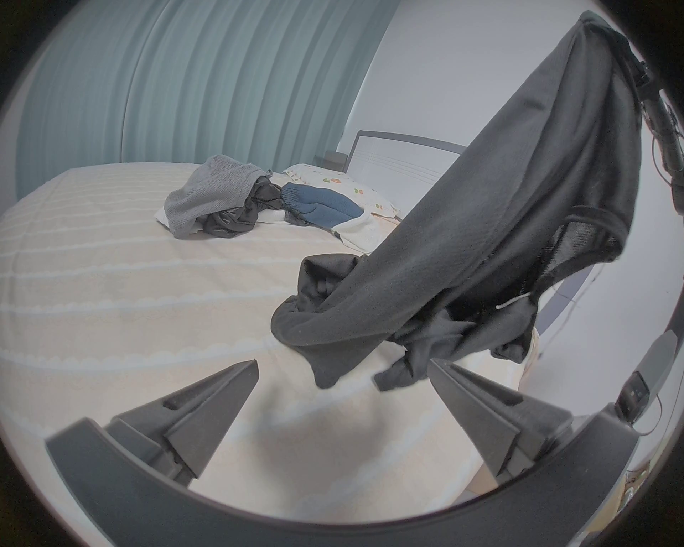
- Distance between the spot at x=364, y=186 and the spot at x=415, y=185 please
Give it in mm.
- About 247mm.
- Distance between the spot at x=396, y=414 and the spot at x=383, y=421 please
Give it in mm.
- About 18mm.
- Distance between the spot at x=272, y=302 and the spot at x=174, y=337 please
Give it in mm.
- About 123mm.
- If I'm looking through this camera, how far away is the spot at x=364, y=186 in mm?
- About 828mm.
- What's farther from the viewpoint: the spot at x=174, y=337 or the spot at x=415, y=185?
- The spot at x=415, y=185.
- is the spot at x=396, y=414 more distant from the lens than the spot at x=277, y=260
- No.
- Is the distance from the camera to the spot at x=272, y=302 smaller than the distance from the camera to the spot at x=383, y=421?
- No.
